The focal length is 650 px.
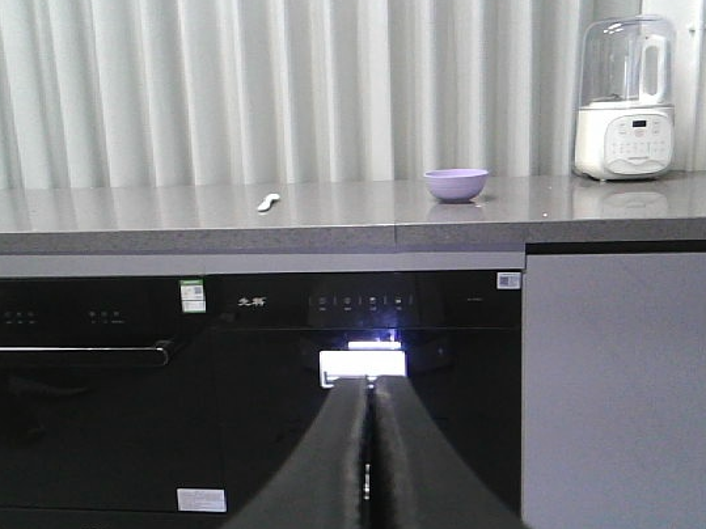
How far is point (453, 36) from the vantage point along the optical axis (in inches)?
66.13

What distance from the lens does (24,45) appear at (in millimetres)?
1851

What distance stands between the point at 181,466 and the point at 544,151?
1178mm

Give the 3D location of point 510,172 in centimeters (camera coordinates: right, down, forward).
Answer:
(42.3, -24.9, 173.8)

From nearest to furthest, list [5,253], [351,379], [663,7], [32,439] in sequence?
1. [351,379]
2. [5,253]
3. [32,439]
4. [663,7]

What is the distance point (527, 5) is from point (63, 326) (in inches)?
50.64

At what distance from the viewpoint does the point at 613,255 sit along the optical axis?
43.61 inches

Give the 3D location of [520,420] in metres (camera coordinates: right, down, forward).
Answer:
(0.315, 0.294, 1.217)

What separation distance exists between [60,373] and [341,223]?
25.51 inches

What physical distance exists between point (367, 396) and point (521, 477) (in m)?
1.248

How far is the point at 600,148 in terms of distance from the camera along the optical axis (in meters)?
1.475

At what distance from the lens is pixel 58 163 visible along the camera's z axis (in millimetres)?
1961

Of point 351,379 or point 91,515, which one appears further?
point 91,515

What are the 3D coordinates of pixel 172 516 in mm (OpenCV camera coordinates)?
(-375, 527, 1384)

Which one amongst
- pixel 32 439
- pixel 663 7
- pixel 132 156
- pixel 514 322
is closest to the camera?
pixel 514 322

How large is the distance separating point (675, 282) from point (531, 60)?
76.9 cm

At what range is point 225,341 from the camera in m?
1.262

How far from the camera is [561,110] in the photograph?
1681 mm

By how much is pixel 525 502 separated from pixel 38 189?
1.537 meters

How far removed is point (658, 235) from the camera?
1081 mm

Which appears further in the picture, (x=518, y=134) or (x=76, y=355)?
(x=518, y=134)

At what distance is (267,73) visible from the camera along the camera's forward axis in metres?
1.789

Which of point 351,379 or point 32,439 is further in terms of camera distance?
point 32,439
